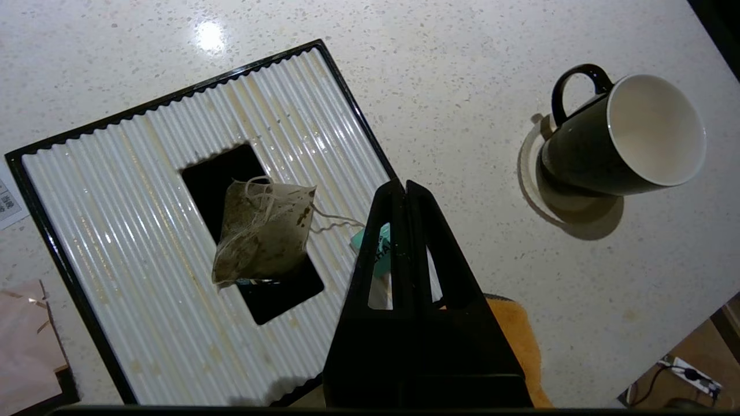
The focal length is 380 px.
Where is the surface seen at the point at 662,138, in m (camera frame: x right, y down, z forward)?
(0.234, -0.060, 0.299)

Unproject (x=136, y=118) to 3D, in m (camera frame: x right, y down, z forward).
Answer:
(-0.094, -0.038, 0.150)

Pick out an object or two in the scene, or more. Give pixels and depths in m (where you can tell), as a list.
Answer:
- tea bag [263, 231]: 0.140 m
- loop handle [574, 86]

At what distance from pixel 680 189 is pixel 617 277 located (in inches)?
5.14

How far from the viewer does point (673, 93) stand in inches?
11.44

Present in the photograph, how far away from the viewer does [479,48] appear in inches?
14.41

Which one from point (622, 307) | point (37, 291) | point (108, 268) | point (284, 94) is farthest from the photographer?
point (622, 307)

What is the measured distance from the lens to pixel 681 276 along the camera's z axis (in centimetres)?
37.7

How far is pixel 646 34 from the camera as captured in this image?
420 mm

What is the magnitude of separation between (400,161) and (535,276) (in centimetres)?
16.1

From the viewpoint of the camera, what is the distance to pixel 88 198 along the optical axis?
0.141m

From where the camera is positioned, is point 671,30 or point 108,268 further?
point 671,30

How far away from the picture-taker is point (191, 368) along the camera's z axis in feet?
0.449

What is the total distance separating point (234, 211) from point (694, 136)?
34.0 cm

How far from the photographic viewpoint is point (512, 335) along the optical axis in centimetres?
29.9

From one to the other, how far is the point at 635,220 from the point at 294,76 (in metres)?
0.372

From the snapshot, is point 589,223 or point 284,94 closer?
point 284,94

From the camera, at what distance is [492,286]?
0.330 meters
